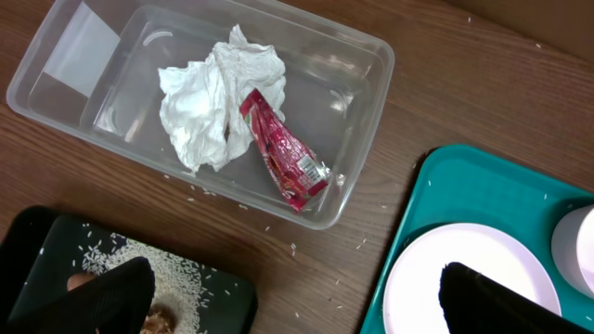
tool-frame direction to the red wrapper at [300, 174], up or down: down
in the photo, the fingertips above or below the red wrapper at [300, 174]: below
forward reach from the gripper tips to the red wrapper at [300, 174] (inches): 9.2
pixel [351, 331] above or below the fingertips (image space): below
